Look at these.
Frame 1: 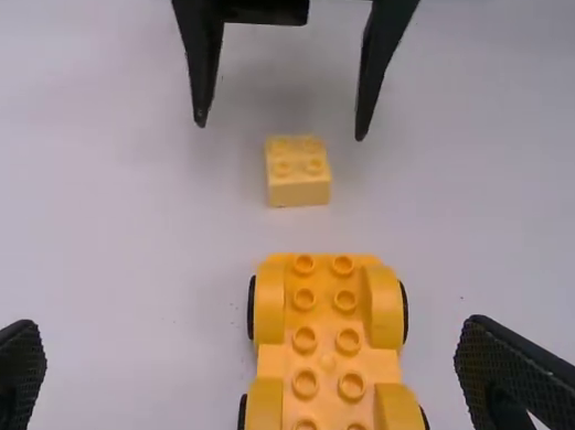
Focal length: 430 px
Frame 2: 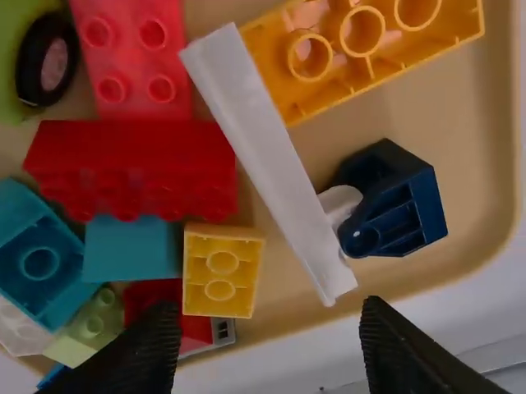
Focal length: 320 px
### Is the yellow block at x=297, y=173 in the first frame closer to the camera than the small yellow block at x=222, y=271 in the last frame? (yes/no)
no

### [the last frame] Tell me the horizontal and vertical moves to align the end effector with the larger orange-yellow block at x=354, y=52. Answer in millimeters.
right by 25 mm and up by 70 mm

